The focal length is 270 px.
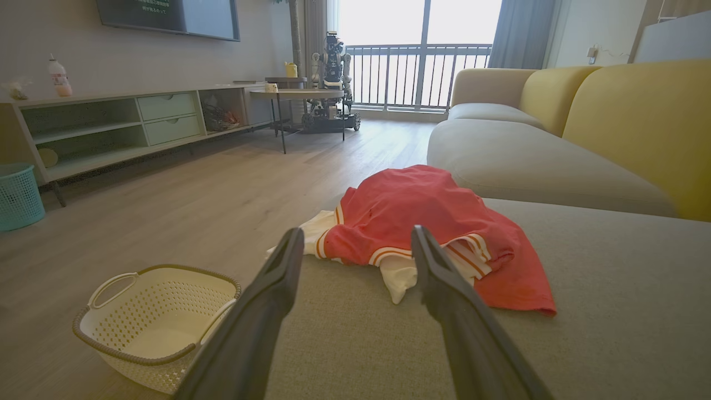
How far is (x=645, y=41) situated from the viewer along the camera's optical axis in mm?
1336

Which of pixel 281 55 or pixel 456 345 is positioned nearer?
pixel 456 345

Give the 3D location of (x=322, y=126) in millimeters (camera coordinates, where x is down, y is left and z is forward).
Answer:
(-910, 355, 2904)

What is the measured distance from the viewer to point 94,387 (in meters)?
0.559

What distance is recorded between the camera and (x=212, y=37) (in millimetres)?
2243

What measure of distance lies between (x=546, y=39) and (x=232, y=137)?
3.531 meters

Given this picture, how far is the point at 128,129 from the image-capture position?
64.15 inches

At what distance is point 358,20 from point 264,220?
11.809 ft

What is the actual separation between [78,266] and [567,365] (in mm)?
1349

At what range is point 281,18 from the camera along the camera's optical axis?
309.3 cm

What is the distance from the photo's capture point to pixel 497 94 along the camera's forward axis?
2543mm

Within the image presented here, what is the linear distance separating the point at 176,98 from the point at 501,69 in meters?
2.709

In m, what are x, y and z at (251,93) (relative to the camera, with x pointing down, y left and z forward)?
(-0.971, 0.845, 2.196)

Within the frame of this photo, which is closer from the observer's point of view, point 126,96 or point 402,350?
point 402,350

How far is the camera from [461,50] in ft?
11.160

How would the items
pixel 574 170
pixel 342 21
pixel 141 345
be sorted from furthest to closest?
pixel 342 21
pixel 574 170
pixel 141 345

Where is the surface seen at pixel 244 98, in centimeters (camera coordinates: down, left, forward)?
(-97.2, 94.5, 229.5)

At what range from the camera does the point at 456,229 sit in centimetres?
29.8

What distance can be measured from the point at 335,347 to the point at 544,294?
0.690 ft

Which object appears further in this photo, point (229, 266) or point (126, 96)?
point (126, 96)

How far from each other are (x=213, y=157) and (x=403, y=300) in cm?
221.3

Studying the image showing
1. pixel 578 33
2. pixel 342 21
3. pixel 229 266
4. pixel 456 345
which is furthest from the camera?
pixel 342 21

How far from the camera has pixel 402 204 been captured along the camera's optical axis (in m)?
0.336
